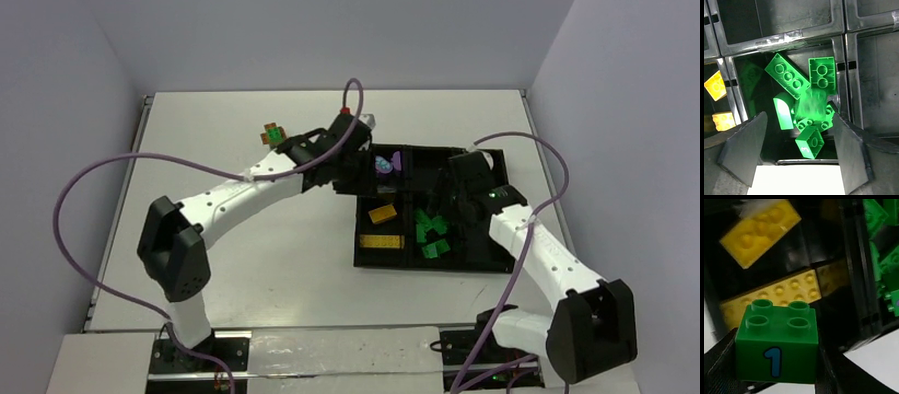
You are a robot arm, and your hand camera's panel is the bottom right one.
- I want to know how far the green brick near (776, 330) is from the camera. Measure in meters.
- Looks like 0.129 meters.
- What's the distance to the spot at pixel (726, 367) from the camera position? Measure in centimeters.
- Roughly 11.0 centimeters.
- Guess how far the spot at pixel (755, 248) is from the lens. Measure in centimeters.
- The depth is 26.6 centimeters.
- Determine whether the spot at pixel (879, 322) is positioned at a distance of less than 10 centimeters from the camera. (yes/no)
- no
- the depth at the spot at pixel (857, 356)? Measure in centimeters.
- About 37.0 centimeters.
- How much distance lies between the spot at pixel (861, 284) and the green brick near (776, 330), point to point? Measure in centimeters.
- roughly 13.8 centimeters
